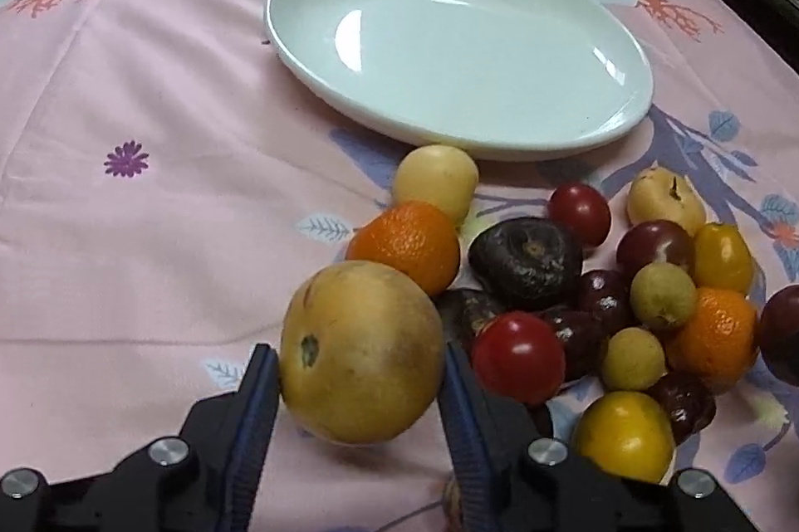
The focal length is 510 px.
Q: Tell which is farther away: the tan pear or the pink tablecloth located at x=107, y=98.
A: pink tablecloth
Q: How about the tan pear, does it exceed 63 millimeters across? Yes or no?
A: No.
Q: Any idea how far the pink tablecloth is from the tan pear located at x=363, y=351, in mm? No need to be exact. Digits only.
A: 260
